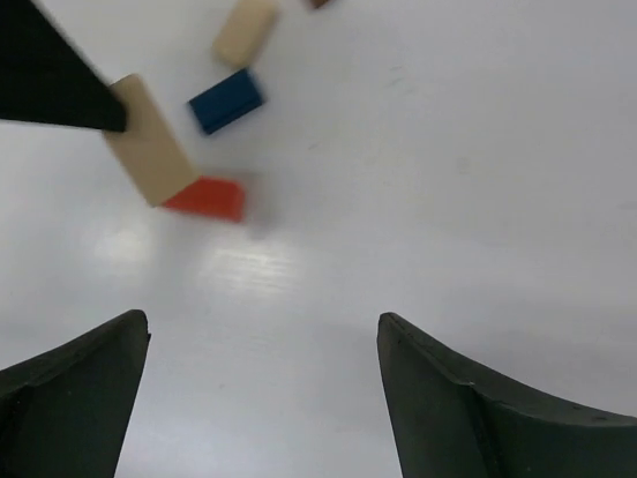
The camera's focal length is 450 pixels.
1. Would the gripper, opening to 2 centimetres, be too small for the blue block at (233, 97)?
Yes
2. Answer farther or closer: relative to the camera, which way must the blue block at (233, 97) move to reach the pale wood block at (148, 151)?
Closer
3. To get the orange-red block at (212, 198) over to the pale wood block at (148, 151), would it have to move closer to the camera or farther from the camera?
Closer
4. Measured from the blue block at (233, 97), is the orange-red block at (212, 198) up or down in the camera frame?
Down
